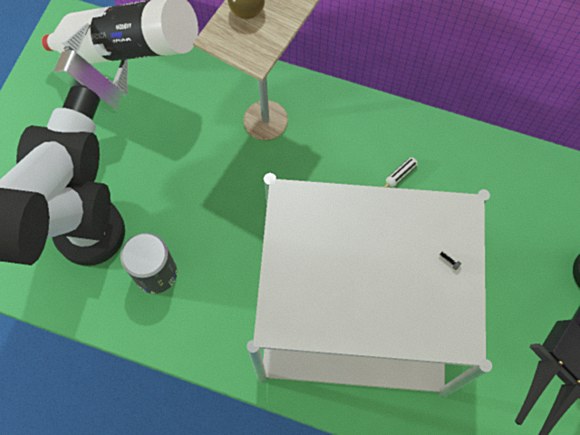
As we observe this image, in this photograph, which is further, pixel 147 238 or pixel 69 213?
pixel 147 238

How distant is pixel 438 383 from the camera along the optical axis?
1.161 metres

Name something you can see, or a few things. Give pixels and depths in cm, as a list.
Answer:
- can [149,263]: 113.2 cm
- bottle [130,31]: 114.2 cm

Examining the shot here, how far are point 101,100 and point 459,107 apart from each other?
0.826m

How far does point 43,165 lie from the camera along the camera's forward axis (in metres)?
1.015

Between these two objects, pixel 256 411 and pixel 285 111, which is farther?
pixel 256 411

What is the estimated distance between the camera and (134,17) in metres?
1.135

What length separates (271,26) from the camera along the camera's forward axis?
1.042 metres

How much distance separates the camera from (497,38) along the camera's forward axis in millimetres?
1381

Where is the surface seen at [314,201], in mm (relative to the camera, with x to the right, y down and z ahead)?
(33, -22, 985)

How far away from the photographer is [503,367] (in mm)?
1182

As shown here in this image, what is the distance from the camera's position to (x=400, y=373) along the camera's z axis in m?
1.167

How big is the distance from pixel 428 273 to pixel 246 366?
38.5 cm

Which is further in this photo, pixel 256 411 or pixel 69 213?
pixel 256 411

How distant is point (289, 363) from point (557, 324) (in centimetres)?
44.7

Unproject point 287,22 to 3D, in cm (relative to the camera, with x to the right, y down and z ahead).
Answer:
(-0.3, -28.1, 104.5)

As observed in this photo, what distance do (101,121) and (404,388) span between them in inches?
28.34

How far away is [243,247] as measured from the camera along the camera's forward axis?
125.6cm
